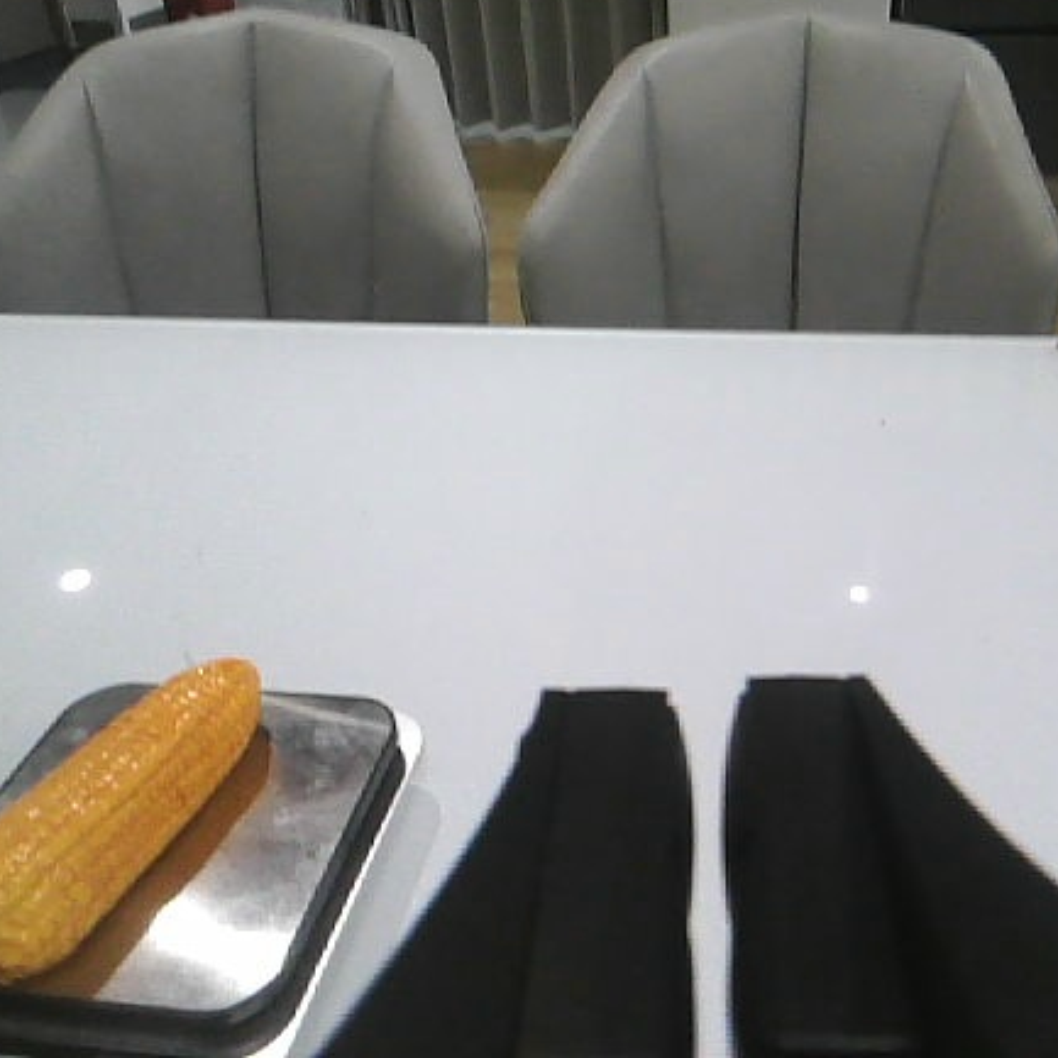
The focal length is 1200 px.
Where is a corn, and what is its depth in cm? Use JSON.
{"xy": [64, 851], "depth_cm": 37.3}
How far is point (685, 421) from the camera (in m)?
0.757
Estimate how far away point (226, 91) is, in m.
1.162
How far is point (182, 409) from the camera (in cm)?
79.4
